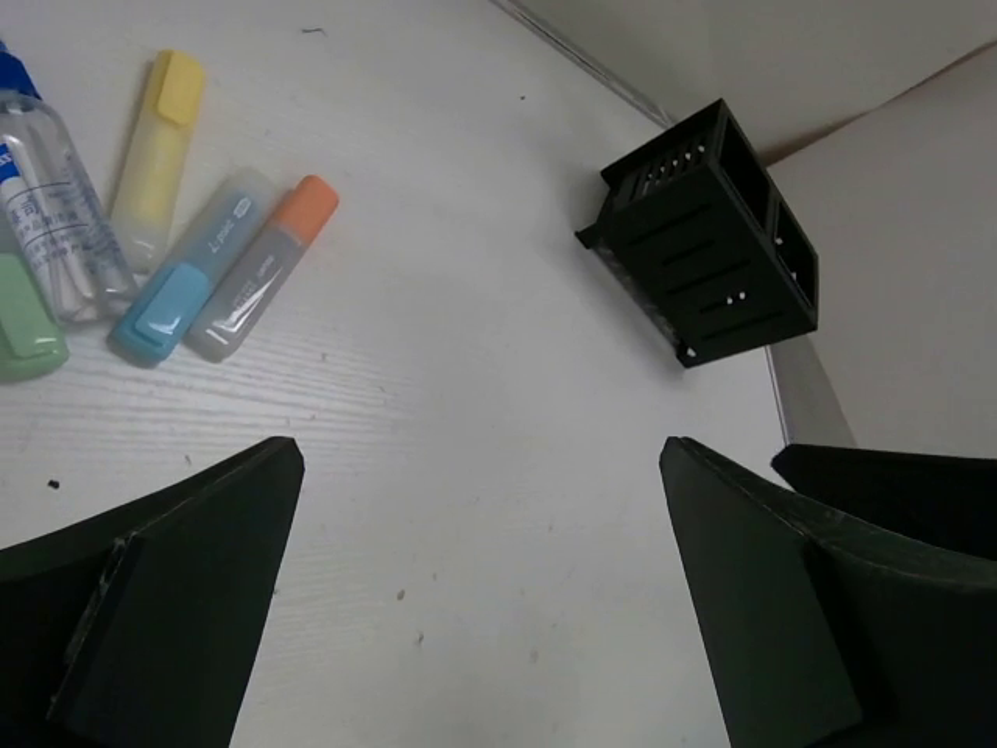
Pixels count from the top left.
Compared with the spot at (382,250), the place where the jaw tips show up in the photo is lower.
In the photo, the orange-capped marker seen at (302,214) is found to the left of the gripper.
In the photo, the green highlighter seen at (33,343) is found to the left of the gripper.
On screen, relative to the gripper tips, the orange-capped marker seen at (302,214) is higher.
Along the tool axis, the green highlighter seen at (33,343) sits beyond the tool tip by 7.6 centimeters.
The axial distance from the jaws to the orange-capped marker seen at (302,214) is 19.7 centimeters.
